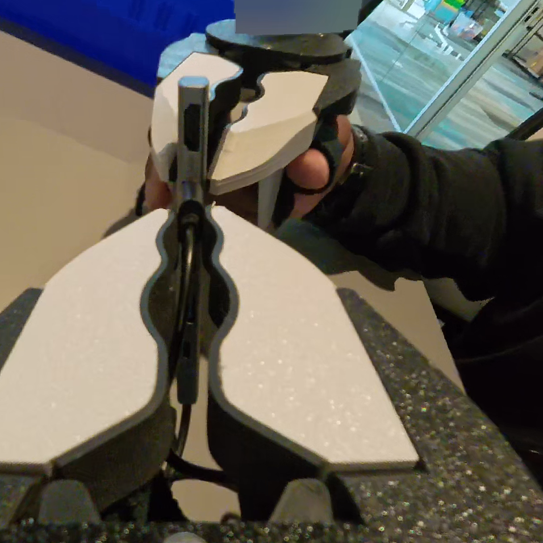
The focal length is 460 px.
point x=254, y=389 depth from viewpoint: 7.6 cm
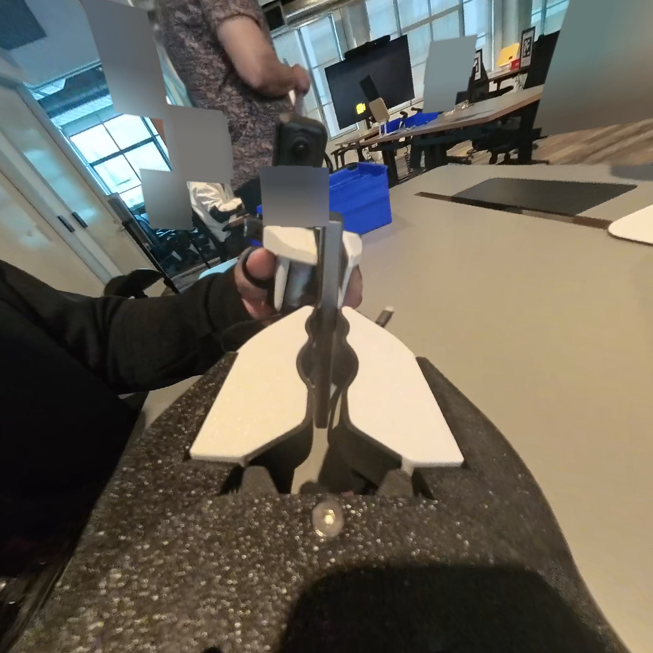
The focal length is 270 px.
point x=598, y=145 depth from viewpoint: 264.9 cm
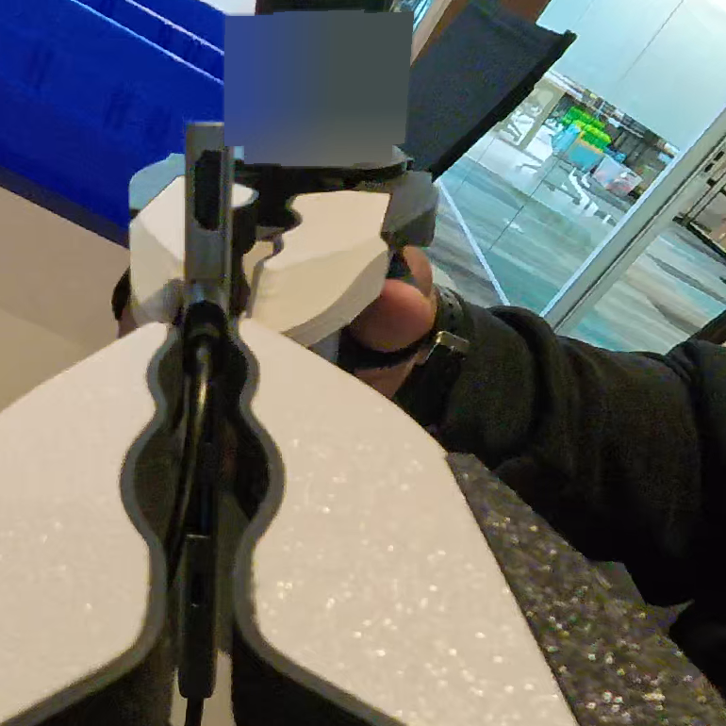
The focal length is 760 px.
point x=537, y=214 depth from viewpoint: 421.2 cm
